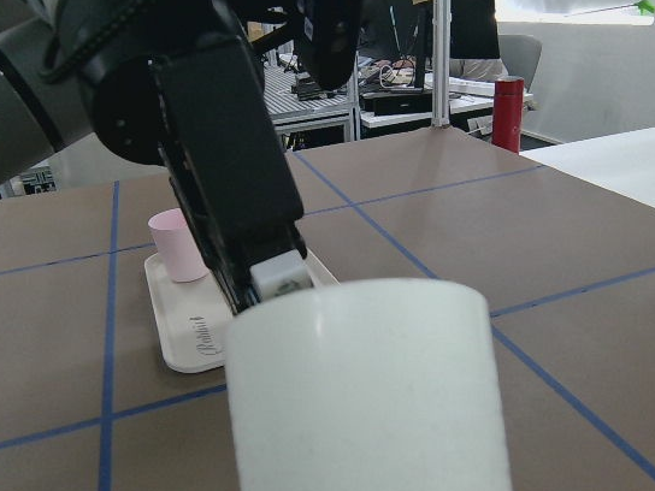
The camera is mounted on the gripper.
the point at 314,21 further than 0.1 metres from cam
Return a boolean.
True
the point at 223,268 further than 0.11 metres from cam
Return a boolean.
True
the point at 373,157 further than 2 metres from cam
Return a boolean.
False
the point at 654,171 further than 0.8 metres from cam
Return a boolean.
True
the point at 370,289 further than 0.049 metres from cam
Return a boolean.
True
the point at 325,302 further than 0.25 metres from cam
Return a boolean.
False
